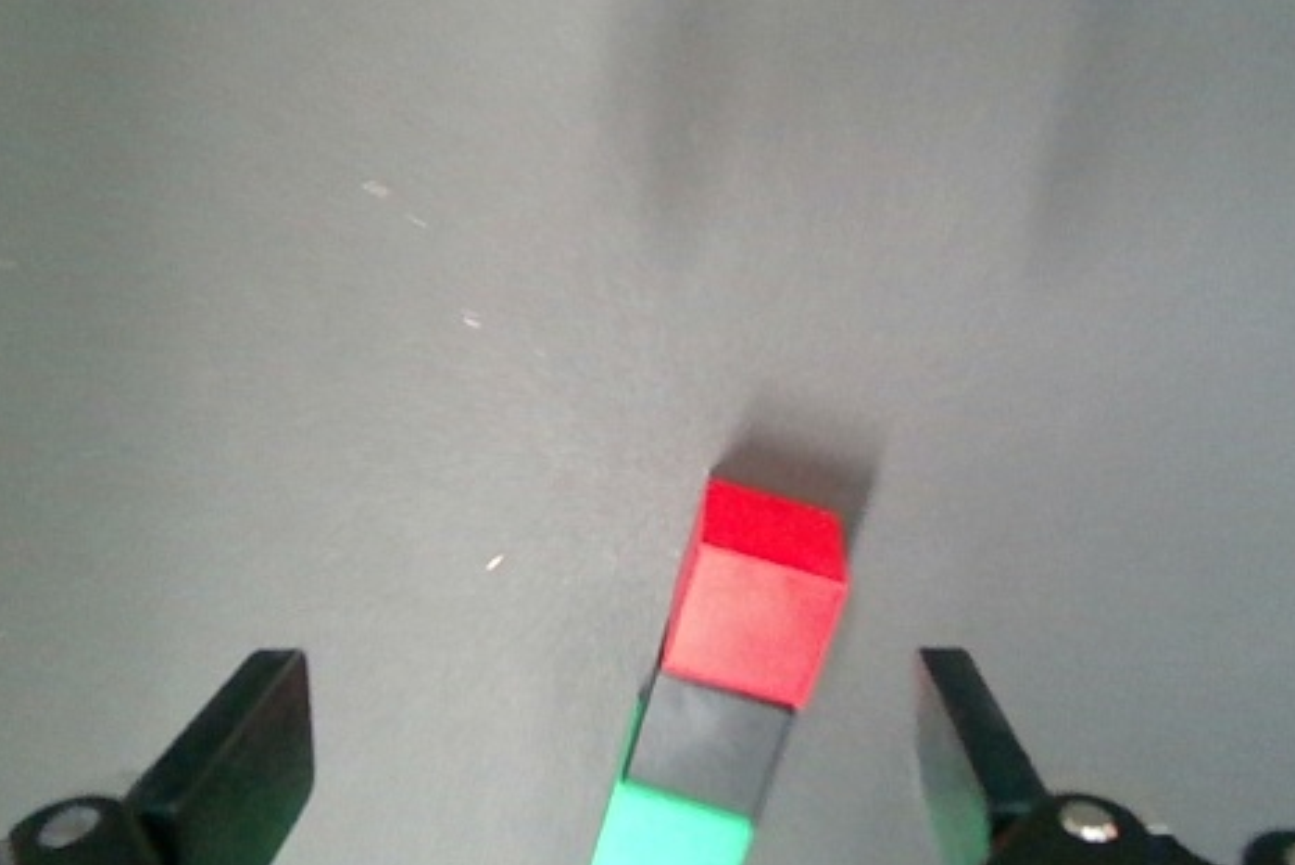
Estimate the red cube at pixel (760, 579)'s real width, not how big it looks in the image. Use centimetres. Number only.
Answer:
3.4
